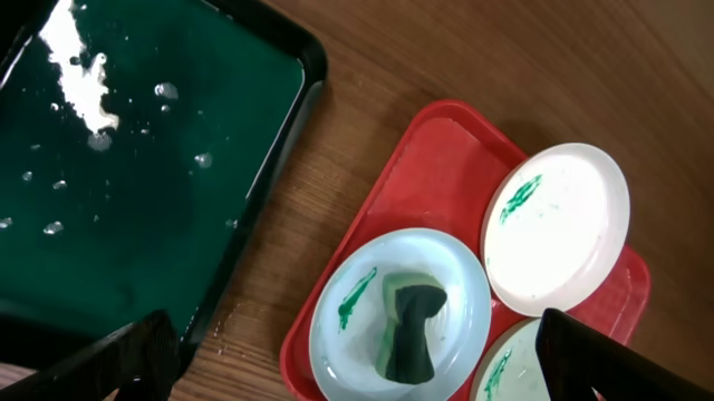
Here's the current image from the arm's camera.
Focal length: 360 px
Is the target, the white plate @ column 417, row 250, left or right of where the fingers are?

right

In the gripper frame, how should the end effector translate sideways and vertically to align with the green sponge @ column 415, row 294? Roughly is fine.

2in right, 5in down

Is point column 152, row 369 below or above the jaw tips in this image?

below

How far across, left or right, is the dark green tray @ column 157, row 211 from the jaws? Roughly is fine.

6in left

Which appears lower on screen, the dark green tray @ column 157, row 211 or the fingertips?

the fingertips

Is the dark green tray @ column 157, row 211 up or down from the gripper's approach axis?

down

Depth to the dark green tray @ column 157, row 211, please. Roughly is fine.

~10in

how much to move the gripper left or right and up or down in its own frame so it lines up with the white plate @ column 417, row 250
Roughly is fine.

2in right, 5in down

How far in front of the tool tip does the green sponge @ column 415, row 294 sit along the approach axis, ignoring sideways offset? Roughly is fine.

~7in

